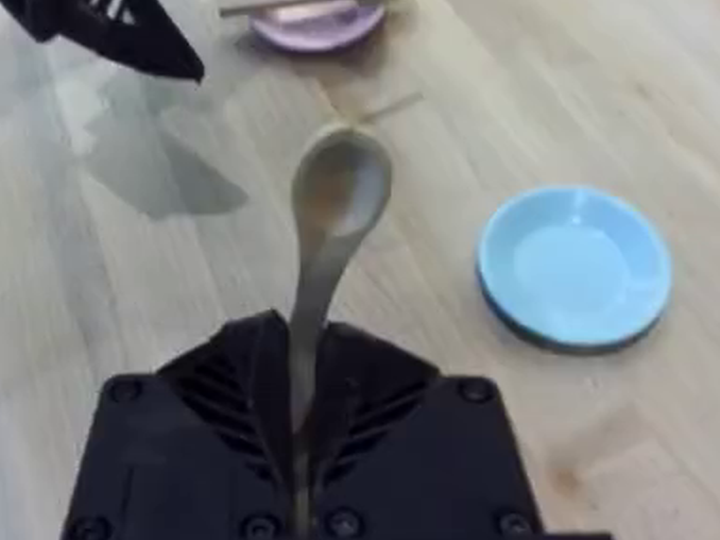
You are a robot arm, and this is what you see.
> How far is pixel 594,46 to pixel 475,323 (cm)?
about 18.3 cm
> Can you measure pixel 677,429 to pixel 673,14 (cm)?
about 24.0 cm
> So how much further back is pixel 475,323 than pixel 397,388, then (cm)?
about 15.6 cm
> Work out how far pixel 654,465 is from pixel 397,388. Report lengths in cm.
about 17.0 cm
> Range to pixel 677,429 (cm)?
about 28.1 cm
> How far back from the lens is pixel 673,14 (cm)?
about 39.9 cm
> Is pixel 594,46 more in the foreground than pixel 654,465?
no
